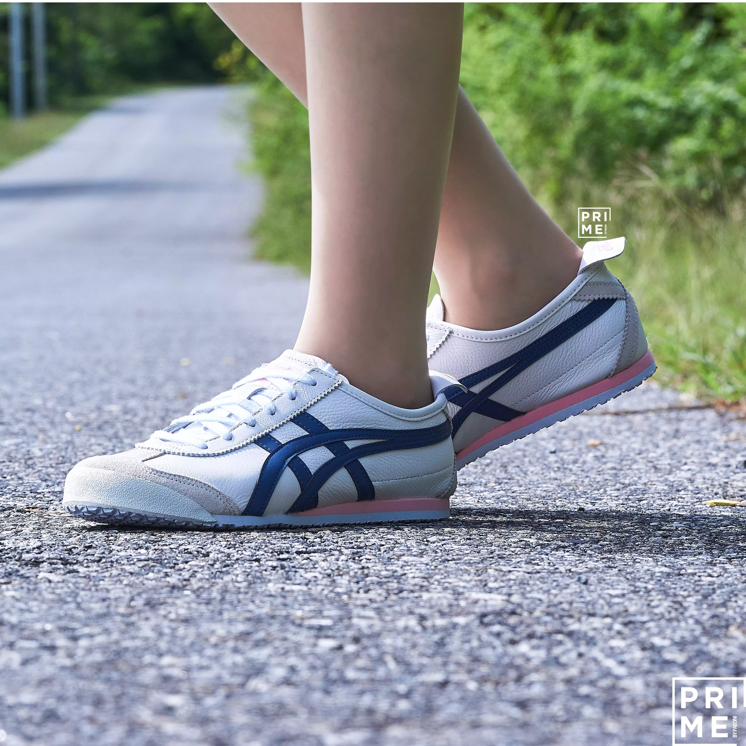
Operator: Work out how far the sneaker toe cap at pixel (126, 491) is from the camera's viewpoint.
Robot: Looking through the camera, the sneaker toe cap at pixel (126, 491) is about 980 millimeters away.
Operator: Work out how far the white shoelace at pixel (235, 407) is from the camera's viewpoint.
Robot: Looking through the camera, the white shoelace at pixel (235, 407) is about 1030 millimeters away.
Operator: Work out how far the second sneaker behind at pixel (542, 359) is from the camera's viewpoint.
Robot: Looking through the camera, the second sneaker behind at pixel (542, 359) is about 1113 millimeters away.
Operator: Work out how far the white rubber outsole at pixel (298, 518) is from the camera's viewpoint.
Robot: Looking through the camera, the white rubber outsole at pixel (298, 518) is about 1013 millimeters away.
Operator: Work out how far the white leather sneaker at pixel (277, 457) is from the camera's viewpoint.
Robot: Looking through the camera, the white leather sneaker at pixel (277, 457) is about 1005 millimeters away.
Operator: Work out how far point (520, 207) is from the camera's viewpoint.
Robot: Looking through the camera, point (520, 207) is about 1134 millimeters away.
